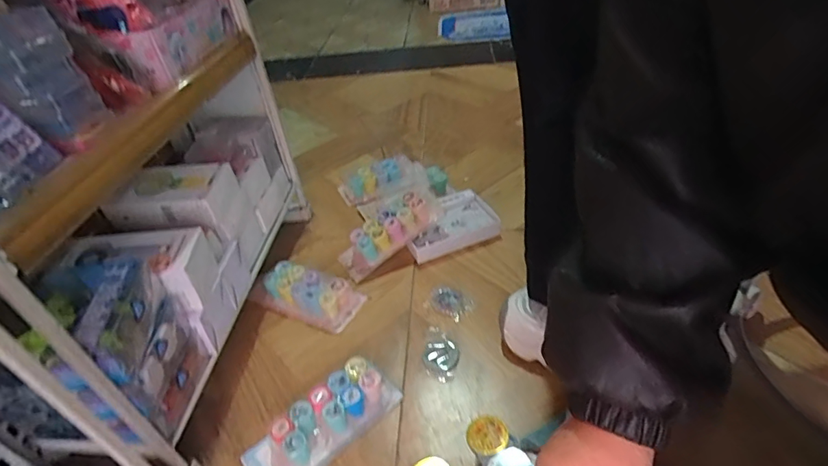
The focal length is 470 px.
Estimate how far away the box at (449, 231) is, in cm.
80.2
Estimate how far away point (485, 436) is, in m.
0.522
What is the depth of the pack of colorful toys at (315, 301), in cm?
70.5
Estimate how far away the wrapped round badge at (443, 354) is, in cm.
61.2
